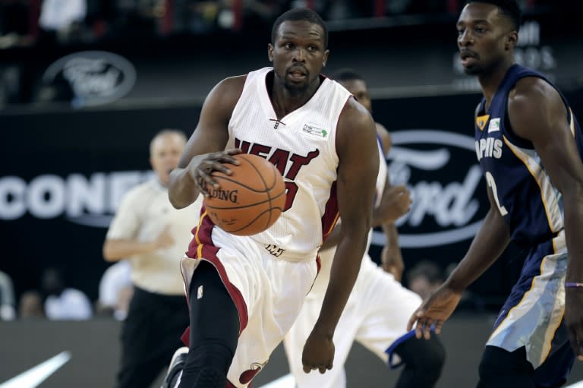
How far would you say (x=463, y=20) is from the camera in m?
7.35

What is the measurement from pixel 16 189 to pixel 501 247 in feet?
40.0

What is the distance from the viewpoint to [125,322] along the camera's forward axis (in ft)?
37.7

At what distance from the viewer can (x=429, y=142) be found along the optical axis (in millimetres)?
16375

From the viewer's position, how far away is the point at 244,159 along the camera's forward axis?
20.5 ft

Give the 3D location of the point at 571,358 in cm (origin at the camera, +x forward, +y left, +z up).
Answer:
(681, -117, -68)

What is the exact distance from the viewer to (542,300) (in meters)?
6.75

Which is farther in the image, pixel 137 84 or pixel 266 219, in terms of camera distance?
pixel 137 84

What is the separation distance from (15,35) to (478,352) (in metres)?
17.2

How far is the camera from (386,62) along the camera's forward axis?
23.0 meters

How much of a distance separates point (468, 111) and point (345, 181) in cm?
904

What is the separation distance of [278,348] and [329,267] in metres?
2.22

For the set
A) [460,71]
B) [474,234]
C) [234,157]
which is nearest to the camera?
[234,157]

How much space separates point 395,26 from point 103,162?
5.58m

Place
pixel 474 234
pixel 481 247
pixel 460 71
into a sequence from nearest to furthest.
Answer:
1. pixel 481 247
2. pixel 474 234
3. pixel 460 71

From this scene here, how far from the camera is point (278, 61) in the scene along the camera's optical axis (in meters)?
7.17

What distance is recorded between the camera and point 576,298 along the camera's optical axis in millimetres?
6203

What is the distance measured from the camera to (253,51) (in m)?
24.0

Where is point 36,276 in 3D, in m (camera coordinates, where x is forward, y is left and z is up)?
(19.45, 3.02, -0.98)

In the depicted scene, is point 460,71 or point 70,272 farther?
point 460,71

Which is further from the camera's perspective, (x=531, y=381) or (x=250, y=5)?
(x=250, y=5)

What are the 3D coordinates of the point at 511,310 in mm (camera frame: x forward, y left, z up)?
(6828, -916, -484)

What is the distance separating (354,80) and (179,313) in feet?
8.08
